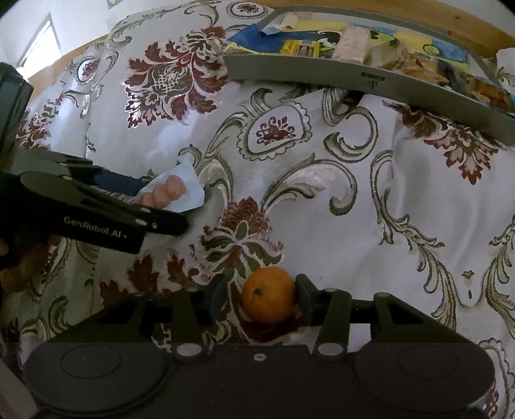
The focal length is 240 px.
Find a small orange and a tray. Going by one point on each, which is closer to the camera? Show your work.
Small orange: at (268, 295), depth ≈ 12.8 cm
Tray: at (354, 80), depth ≈ 19.7 cm
Depths: 12.8 < 19.7
Answer: small orange
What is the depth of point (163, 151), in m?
0.243
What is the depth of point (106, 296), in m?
0.143
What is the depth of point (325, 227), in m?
0.179
